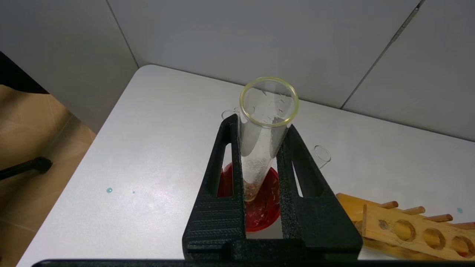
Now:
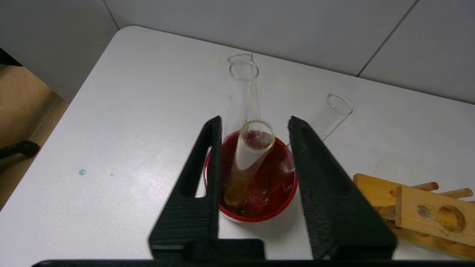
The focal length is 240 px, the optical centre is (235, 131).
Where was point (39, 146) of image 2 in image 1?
[53, 163]
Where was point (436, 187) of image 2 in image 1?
[396, 205]
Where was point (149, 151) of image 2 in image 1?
[164, 173]
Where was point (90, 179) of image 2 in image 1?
[116, 196]
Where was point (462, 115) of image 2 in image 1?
[430, 143]
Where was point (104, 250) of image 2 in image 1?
[128, 256]
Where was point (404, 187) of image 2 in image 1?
[369, 205]
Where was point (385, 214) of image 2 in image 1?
[358, 227]
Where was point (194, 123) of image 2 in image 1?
[202, 149]
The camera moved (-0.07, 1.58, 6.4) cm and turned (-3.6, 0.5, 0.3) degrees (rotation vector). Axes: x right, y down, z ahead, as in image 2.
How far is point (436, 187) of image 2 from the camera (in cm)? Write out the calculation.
In image 1: (396, 205)
Lens distortion: small
Corrected for the turn = (396, 205) rotated by (3.6, -0.5, -0.3) degrees = (391, 188)
Shift in x = 391 - 436 = -45 px
Pixels from centre = 391 - 235 = 156 px
Depth = (focal length * move right - pixels from centre * move ahead) / shift = (240 * (-0.07) - 156 * 6.4) / (-45) = (-16.8 - 998.4) / (-45) = -1015.2 / (-45) = 22.6 cm
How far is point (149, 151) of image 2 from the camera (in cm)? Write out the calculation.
In image 1: (164, 173)
Lens distortion: small
Corrected for the turn = (164, 173) rotated by (3.6, -0.5, -0.3) degrees = (163, 158)
Shift in x = 163 - 149 = 14 px
Pixels from centre = 163 - 235 = -72 px
Depth = (focal length * move right - pixels from centre * move ahead) / shift = (240 * (-0.07) - (-72) * 6.4) / 14 = (-16.8 - (-460.8)) / 14 = 444 / 14 = 31.7 cm
